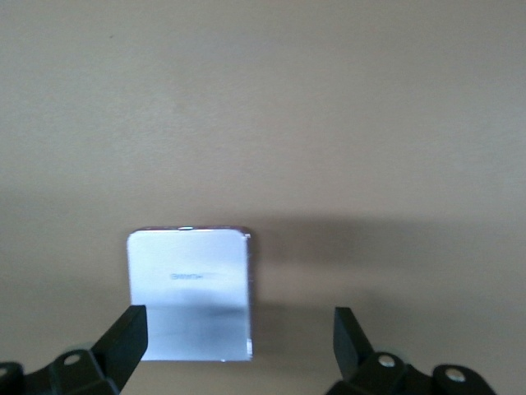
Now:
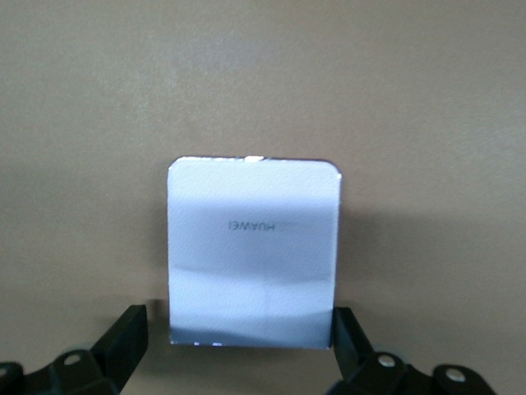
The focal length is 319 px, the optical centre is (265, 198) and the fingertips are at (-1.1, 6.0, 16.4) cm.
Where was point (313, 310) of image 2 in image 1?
[235, 334]
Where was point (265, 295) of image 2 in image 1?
[200, 324]
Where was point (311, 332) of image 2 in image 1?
[235, 349]
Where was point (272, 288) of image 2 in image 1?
[204, 319]
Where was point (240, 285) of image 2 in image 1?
[182, 317]
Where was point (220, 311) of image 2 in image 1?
[169, 336]
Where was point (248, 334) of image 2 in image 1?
[191, 352]
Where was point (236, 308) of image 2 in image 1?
[181, 334]
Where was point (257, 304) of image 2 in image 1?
[195, 331]
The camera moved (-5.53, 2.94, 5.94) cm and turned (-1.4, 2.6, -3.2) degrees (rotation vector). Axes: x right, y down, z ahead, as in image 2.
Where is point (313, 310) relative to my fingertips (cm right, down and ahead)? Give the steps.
In image 1: (235, 334)
Lens distortion: small
Corrected for the turn = (235, 334) rotated by (1.4, -2.6, 3.2) degrees = (213, 323)
Parallax in x = 213 - 313 = -100 px
Pixels from centre = 213 - 265 = -52 px
Depth = (focal length · move right - pixels from centre · move ahead) / parallax = (319 · (-5.53) - (-52) · 5.94) / (-100) = (-1764.07 - (-308.88)) / (-100) = -1455.19 / (-100) = 14.6 cm
Right of the camera = (x - centre x) · depth / focal length = (313 - 265) · 14.6 / 319 = 2.2 cm
Down from the camera = (y - centre y) · depth / focal length = (310 - 198) · 14.6 / 319 = 5.1 cm
Offset = (right, down, depth) - fingertips = (2.2, 5.1, 14.6) - (-1.1, 6.0, 16.4) = (3.3, -0.9, -1.8) cm
Between the fingers? maybe
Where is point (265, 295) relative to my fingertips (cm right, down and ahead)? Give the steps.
In image 1: (200, 324)
Lens distortion: small
Corrected for the turn = (200, 324) rotated by (1.4, -2.6, 3.2) degrees = (179, 312)
Parallax in x = 179 - 265 = -86 px
Pixels from centre = 179 - 265 = -86 px
Depth = (focal length · move right - pixels from centre · move ahead) / parallax = (319 · (-5.53) - (-86) · 5.94) / (-86) = (-1764.07 - (-510.84)) / (-86) = -1253.23 / (-86) = 14.6 cm
Right of the camera = (x - centre x) · depth / focal length = (265 - 265) · 14.6 / 319 = 0.0 cm
Down from the camera = (y - centre y) · depth / focal length = (295 - 198) · 14.6 / 319 = 4.4 cm
Offset = (right, down, depth) - fingertips = (0.0, 4.4, 14.6) - (-1.1, 6.0, 16.4) = (1.1, -1.6, -1.8) cm
Between the fingers? maybe
